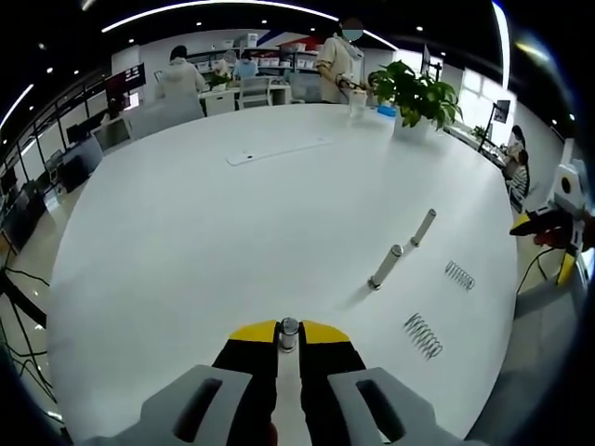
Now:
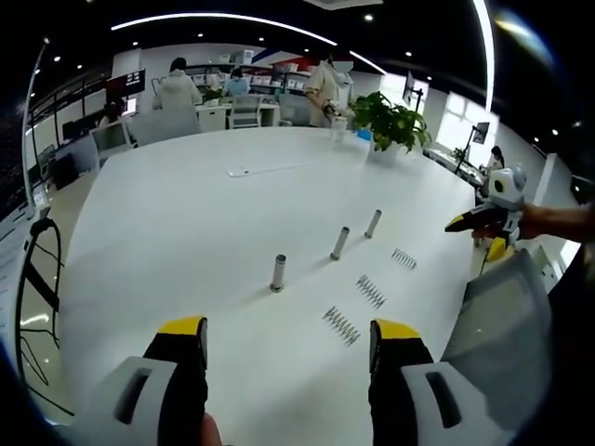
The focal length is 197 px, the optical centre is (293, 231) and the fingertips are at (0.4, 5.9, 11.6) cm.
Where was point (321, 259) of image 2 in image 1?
[357, 289]
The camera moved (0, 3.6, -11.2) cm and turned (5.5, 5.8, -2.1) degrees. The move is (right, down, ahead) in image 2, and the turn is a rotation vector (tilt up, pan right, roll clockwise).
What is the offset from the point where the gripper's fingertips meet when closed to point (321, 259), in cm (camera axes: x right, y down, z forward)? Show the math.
Same point in image 1: (357, 289)
Lens distortion: small
Without the rotation = (357, 289) rotated by (-5.5, -5.8, 2.1) degrees = (335, 310)
Shift in y = 310 − 259 = 51 px
Pixels from centre = 310 − 231 = 79 px
Depth = (focal length × move down − pixels from centre × move ahead) ÷ shift = (197 × 3.6 − 79 × (-11.2)) ÷ 51 = (709.2 − (-884.8)) ÷ 51 = 1594 ÷ 51 = 31.3 cm
Right of the camera = (x − centre x) × depth ÷ focal length = (321 − 293) × 31.3 ÷ 197 = 4.4 cm
Down from the camera = (y − centre y) × depth ÷ focal length = (259 − 231) × 31.3 ÷ 197 = 4.4 cm
From the fingertips = (right, down, depth) − fingertips = (4.4, 4.4, 31.3) − (0.4, 5.9, 11.6) = (4.0, -1.5, 19.7) cm
Would the fingertips close on that exact spot? no
